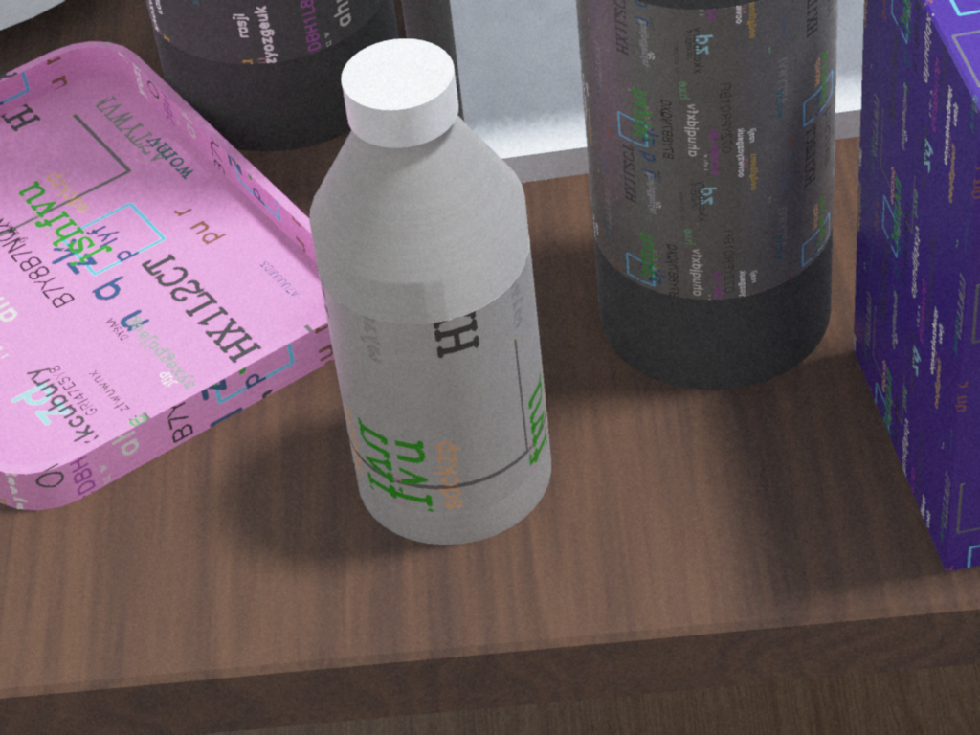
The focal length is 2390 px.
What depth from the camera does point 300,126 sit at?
0.857m

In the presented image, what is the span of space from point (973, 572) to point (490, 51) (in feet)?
0.935

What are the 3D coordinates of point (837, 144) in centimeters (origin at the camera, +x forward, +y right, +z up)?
(83.9, 12.2, 7.8)

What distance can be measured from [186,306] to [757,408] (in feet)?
0.645

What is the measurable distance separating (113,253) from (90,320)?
0.109ft

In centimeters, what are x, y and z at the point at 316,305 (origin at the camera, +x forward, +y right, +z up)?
(80.0, -5.8, 2.1)

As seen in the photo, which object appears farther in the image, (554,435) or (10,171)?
(10,171)

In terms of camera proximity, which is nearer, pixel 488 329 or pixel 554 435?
pixel 488 329

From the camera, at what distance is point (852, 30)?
86.4 cm

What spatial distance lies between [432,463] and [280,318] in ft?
0.394

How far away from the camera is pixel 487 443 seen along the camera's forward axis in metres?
0.698

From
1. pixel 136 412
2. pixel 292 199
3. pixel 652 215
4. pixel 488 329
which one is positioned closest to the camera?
pixel 488 329

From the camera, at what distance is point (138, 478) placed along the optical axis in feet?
2.478

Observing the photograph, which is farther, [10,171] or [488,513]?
[10,171]

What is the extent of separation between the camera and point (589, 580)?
27.96 inches

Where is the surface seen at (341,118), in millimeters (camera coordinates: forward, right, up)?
(861, -54, 90)

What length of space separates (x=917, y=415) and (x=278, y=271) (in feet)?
0.764

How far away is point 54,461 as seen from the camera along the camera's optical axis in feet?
2.427

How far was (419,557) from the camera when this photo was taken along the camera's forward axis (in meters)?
0.722

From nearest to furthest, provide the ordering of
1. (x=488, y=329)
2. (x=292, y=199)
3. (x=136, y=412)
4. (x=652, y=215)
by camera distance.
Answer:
(x=488, y=329) → (x=652, y=215) → (x=136, y=412) → (x=292, y=199)

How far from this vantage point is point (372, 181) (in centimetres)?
64.2

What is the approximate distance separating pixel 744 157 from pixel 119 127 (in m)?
0.280

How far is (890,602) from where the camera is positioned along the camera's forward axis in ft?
2.279
